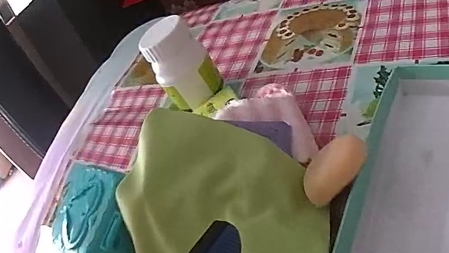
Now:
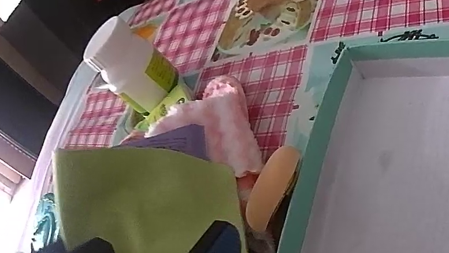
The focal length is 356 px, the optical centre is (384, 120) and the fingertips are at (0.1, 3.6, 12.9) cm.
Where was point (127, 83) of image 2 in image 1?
[178, 78]
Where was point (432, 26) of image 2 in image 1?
out of view
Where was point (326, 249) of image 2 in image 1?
[377, 228]
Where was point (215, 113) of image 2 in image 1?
[279, 109]
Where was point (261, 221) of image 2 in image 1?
[326, 197]
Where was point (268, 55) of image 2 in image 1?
[313, 71]
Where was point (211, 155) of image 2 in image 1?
[279, 141]
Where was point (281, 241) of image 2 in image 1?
[344, 216]
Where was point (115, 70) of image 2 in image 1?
[169, 64]
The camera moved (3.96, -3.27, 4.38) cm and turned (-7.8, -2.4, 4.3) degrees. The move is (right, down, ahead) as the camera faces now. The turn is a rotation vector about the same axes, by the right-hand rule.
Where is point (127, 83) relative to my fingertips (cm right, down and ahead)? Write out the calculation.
In image 1: (178, 78)
Lens distortion: too large to triangulate
Estimated depth ≈ 24.7 cm
Right of the camera ≈ -22.1 cm
Down from the camera ≈ -3.2 cm
From the fingertips = (right, down, depth) - fingertips = (-22.1, -3.2, 24.7) - (0.1, 3.6, 12.9) = (-22.2, -6.8, 11.8) cm
Between the fingers? no
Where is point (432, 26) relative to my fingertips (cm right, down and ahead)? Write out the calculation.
In image 1: out of view, so can't triangulate
Estimated depth ≈ 25.2 cm
Right of the camera ≈ 3.5 cm
Down from the camera ≈ -6.8 cm
From the fingertips = (right, down, depth) - fingertips = (3.5, -6.8, 25.2) - (0.1, 3.6, 12.9) = (3.4, -10.4, 12.3) cm
Between the fingers? no
